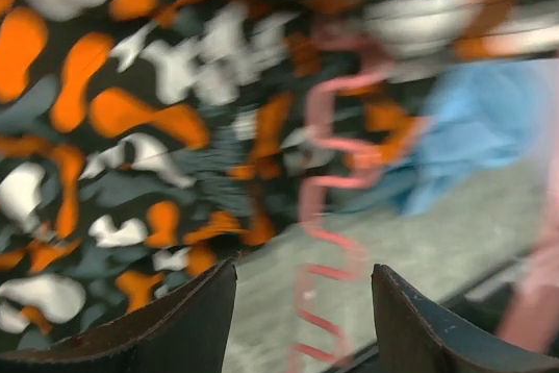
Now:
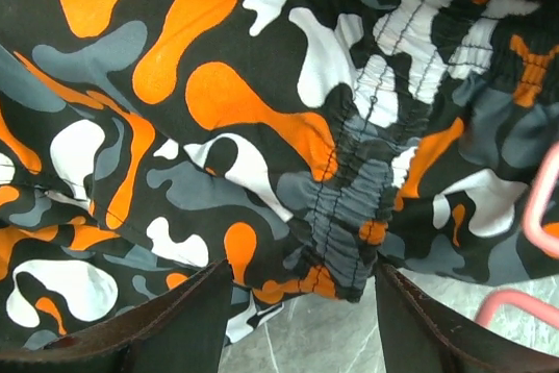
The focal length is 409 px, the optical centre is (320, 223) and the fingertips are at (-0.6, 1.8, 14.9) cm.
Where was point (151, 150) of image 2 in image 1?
[78, 172]
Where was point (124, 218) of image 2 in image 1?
[69, 230]
